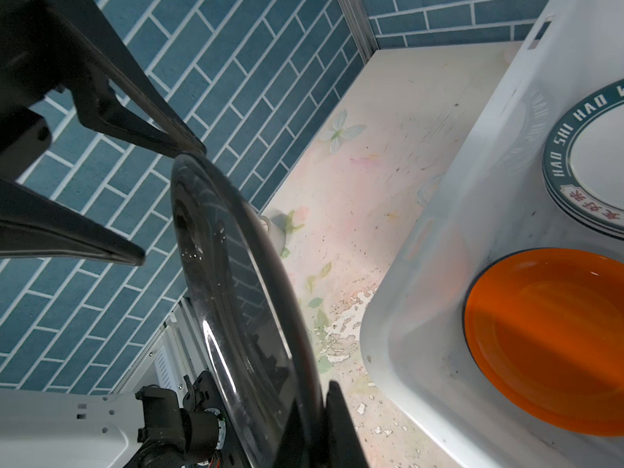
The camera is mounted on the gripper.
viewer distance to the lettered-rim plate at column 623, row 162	26.6 centimetres
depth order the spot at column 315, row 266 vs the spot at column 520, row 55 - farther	the spot at column 315, row 266
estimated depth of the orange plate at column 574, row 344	23.6 centimetres
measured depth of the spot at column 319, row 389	7.0 centimetres
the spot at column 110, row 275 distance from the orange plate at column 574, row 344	70.1 centimetres
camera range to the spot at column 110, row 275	52.3 centimetres
